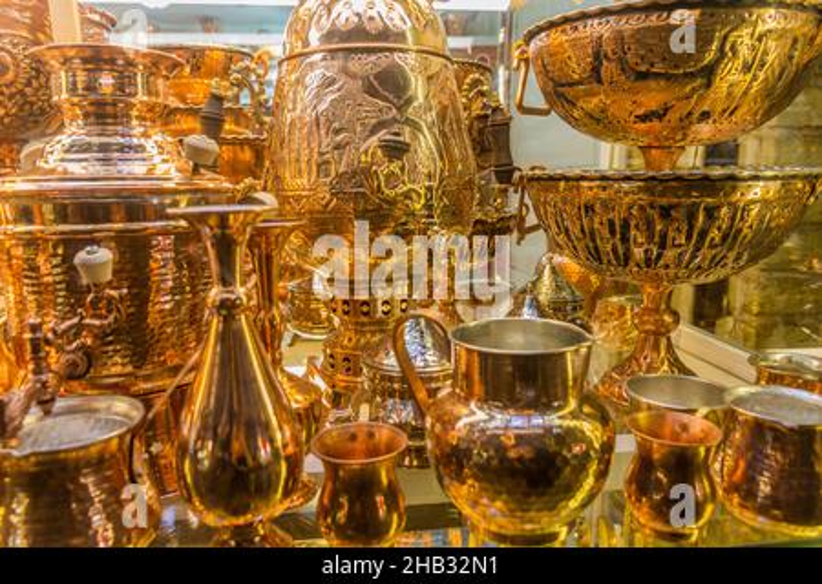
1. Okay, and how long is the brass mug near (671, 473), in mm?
approximately 97 millimeters
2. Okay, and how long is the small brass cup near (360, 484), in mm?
approximately 94 millimeters
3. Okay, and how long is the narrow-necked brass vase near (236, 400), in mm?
approximately 240 millimeters
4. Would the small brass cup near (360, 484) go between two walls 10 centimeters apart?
yes
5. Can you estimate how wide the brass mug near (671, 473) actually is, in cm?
approximately 6.6 centimeters
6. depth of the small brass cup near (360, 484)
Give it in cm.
approximately 58.6 centimeters
